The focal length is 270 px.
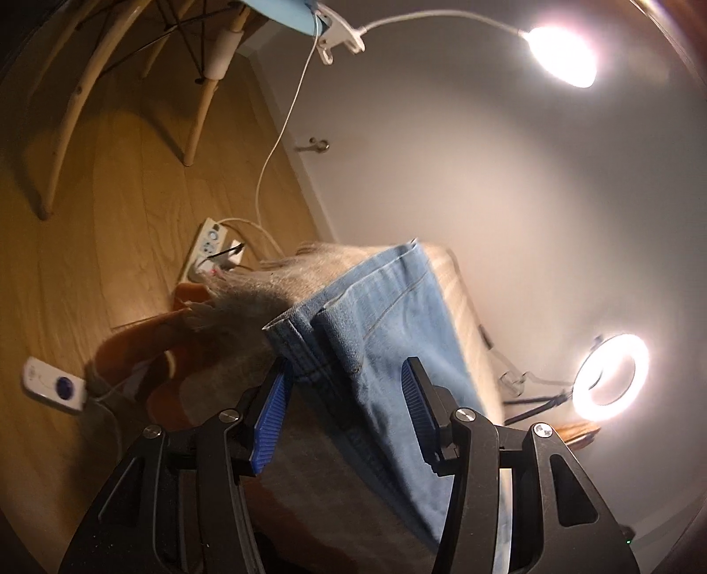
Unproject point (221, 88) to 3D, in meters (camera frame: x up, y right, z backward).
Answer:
(0.685, -0.428, -0.639)

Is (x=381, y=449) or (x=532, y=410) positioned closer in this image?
(x=381, y=449)

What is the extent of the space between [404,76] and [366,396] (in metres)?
0.88

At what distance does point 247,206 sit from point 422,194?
0.45 m

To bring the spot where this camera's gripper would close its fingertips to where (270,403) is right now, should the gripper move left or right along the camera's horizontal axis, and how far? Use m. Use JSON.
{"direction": "left", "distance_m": 0.026}

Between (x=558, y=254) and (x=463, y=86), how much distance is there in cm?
52.1

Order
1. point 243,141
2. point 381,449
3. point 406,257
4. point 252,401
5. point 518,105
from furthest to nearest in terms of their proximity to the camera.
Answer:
point 243,141 → point 518,105 → point 406,257 → point 381,449 → point 252,401

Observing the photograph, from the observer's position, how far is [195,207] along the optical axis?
18.79 inches

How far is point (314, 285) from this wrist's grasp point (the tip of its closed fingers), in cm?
4.3

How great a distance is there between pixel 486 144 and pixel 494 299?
40.6 centimetres

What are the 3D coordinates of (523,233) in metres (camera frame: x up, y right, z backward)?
(0.148, 0.432, -0.560)

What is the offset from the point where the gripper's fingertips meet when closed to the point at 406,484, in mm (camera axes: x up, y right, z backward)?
(-64, 29, 19)

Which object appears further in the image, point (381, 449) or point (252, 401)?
point (381, 449)

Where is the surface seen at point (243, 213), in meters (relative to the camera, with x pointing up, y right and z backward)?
(0.193, -0.254, -0.598)

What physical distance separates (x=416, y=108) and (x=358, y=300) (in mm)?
739

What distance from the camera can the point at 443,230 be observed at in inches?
25.98

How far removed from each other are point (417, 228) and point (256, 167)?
48.5 cm

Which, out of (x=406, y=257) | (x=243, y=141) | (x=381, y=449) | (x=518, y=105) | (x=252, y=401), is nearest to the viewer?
(x=252, y=401)

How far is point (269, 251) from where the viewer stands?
63.5cm

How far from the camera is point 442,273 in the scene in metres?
0.46

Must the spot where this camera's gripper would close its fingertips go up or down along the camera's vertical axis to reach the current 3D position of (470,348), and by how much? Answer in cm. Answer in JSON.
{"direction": "down", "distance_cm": 6.2}

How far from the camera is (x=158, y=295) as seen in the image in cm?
36.6

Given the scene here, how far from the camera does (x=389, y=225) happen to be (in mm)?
729

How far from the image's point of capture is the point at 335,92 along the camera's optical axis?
2.374 feet

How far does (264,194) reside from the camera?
0.69 m

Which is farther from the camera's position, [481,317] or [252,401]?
[481,317]

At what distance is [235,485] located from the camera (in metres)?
0.05
